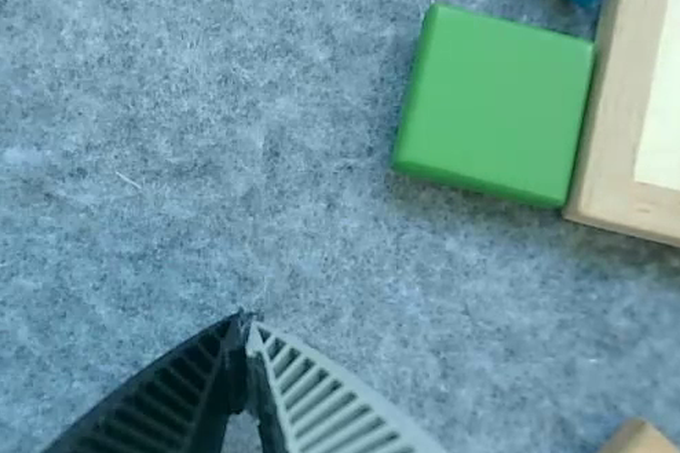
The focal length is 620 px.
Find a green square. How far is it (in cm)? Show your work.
Location: (493, 105)
Edge pixels: (408, 85), (580, 126)
Span in the image = √((580 - 408)² + (126 - 85)²) = 177 px
Actual span ≈ 3.6 cm
Depth = focal length · actual span / span in the image = 620 · 3.6 / 177 = 12.6 cm
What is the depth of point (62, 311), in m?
0.133
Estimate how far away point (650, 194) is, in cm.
12.5
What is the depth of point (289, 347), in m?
0.113
